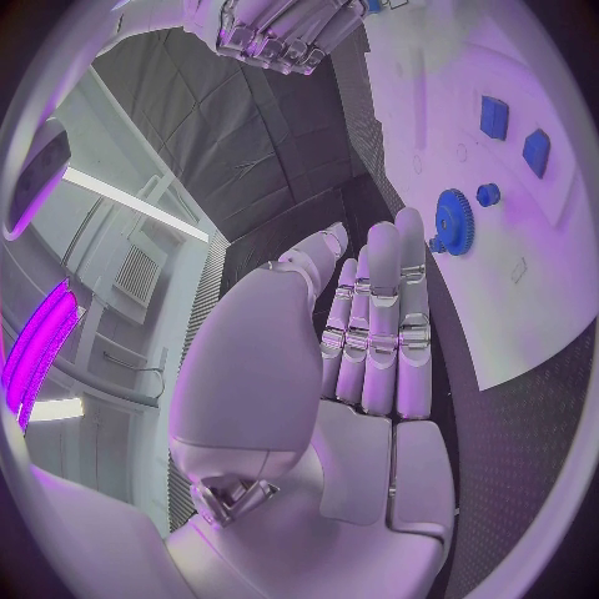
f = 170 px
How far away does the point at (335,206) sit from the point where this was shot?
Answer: about 103.9cm
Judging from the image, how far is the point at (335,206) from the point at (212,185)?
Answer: about 90.4cm
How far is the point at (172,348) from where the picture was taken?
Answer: about 127.0cm
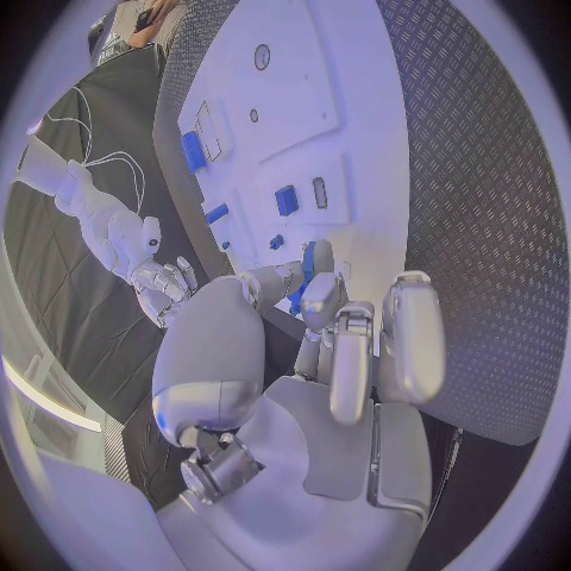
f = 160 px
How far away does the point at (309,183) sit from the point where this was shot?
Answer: about 14.1cm
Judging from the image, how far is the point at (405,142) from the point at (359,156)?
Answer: about 3.7cm
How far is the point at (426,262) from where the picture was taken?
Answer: about 11.0cm
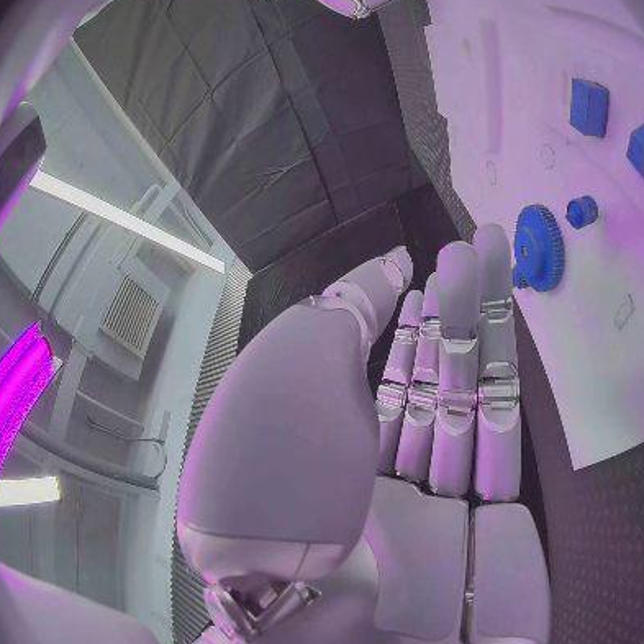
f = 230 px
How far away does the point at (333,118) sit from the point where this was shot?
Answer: about 89.1cm
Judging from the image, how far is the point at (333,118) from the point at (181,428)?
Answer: about 170.3cm
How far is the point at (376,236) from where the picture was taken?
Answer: about 107.6cm
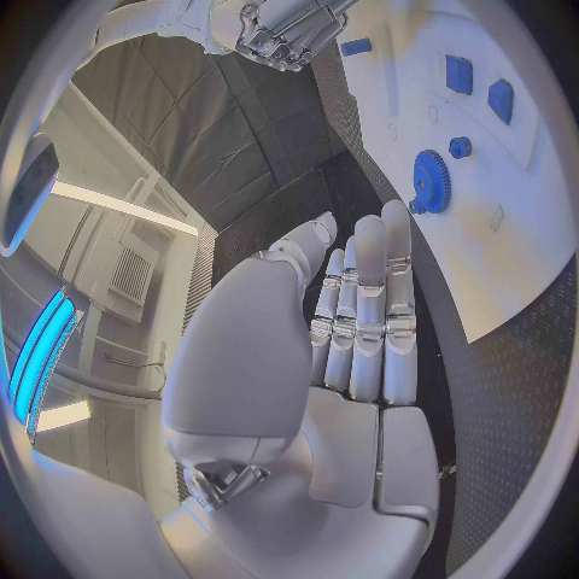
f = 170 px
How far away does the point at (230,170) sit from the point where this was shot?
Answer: about 104.5cm
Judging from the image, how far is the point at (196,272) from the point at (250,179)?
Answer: about 90.0cm
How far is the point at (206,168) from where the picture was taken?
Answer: about 98.2cm
